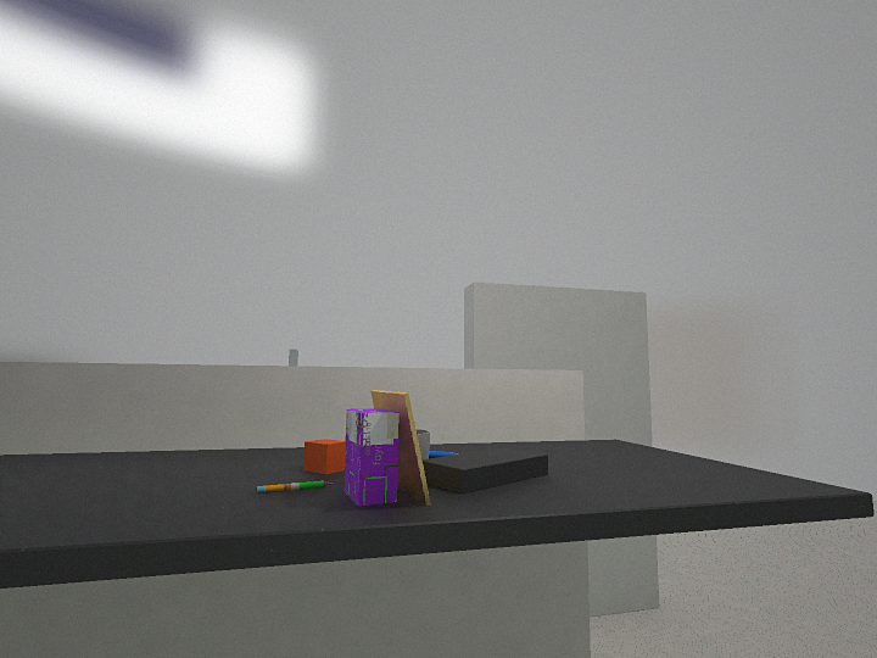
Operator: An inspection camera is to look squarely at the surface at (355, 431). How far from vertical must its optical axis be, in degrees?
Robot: Around 90 degrees.
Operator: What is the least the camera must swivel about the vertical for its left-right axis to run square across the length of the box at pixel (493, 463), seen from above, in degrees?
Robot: Around 48 degrees.
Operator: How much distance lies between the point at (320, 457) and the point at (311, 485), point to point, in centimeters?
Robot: Around 10.1 cm.
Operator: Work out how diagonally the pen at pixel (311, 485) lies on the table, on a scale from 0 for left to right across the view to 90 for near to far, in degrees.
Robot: Around 25 degrees.
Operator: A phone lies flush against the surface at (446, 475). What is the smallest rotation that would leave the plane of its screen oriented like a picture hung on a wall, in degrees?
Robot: Around 0 degrees.
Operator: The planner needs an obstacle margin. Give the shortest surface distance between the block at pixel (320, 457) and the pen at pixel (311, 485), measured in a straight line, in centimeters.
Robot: Around 7.8 cm.
